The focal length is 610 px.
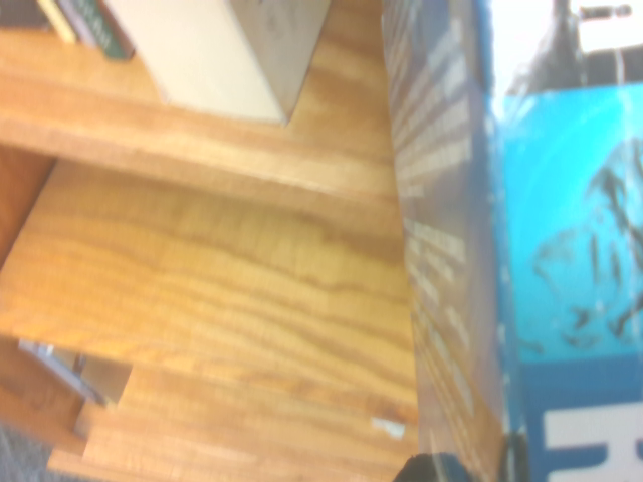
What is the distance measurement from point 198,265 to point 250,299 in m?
0.06

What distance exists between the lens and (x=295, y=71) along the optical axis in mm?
234

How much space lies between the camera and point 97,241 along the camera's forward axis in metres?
0.56

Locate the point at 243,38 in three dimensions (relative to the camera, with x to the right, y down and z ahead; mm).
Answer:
(-25, -63, 196)

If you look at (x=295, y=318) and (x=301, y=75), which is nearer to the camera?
(x=301, y=75)

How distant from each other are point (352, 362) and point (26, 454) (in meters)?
0.64

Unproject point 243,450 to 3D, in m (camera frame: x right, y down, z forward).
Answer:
(-0.110, 0.299, 0.850)

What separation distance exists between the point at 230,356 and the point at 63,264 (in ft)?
0.57

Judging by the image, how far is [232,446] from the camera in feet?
2.79

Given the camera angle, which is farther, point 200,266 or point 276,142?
point 200,266

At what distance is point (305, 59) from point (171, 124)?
0.06 meters

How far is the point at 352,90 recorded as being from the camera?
9.48 inches

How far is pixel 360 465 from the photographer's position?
2.808ft

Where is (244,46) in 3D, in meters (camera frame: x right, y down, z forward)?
(-0.025, -0.061, 0.198)

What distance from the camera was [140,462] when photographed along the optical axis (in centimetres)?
83.3

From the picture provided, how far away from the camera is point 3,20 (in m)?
0.23

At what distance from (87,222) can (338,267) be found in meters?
0.24

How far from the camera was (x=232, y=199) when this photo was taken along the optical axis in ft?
1.95

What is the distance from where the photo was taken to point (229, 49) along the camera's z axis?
19.9cm

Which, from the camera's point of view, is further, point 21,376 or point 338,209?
point 21,376

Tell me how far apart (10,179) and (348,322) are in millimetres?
319
